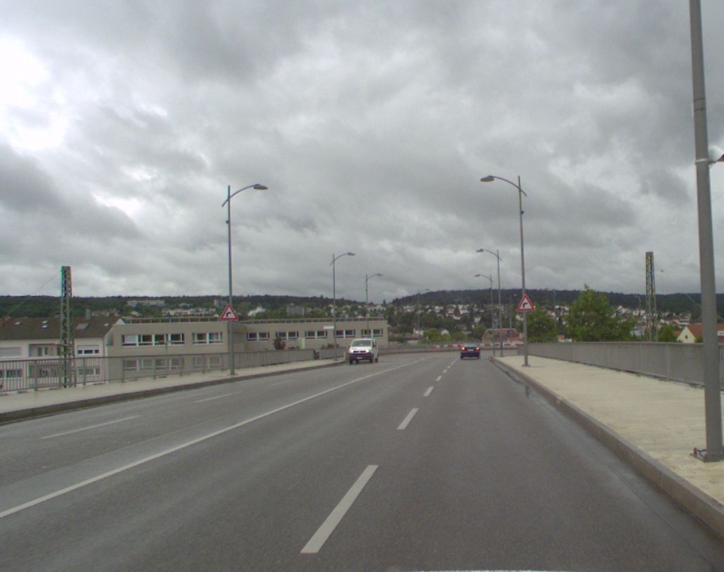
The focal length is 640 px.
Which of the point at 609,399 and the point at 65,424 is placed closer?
the point at 609,399

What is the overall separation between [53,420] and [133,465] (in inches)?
297

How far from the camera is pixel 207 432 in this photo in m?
10.5

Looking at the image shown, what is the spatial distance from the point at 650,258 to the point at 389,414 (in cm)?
3737

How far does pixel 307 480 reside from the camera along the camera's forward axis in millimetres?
6651

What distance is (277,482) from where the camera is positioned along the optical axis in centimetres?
667

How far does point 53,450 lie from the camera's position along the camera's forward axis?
9807 millimetres

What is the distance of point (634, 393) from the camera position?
12.5m

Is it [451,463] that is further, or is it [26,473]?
[26,473]

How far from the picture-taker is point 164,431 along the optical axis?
11.1 metres

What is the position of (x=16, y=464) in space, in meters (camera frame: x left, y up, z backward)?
(4.18, -2.21, -8.65)

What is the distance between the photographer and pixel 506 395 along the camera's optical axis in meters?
15.4

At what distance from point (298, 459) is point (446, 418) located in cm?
400

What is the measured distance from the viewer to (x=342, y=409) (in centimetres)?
1341

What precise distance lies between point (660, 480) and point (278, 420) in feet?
24.8

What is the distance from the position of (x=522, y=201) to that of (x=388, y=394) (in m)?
15.3

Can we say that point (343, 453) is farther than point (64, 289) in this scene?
No

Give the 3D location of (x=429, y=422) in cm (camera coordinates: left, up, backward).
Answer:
(-120, -230, -1076)

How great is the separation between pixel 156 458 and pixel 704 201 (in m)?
7.15

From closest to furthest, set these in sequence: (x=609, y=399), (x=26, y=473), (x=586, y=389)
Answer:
(x=26, y=473) → (x=609, y=399) → (x=586, y=389)

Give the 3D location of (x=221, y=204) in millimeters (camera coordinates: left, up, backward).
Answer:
(6039, 3598, -30863)

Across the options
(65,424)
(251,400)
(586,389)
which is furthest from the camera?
(251,400)

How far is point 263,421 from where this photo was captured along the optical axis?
11.8 m
